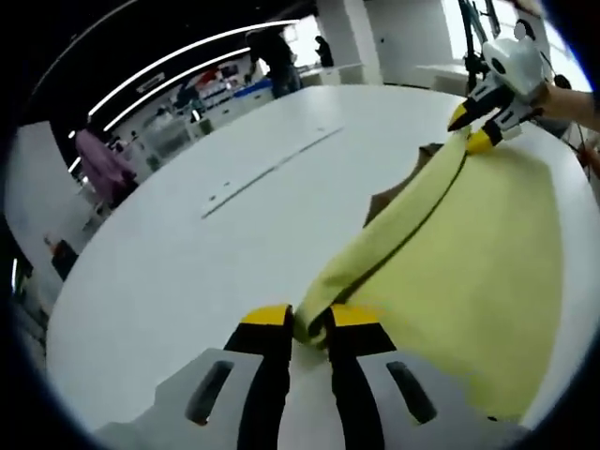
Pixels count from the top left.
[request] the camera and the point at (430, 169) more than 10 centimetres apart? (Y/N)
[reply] Y
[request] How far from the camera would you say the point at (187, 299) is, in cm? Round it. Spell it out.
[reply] sixteen centimetres
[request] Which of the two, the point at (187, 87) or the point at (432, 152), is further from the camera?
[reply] the point at (187, 87)
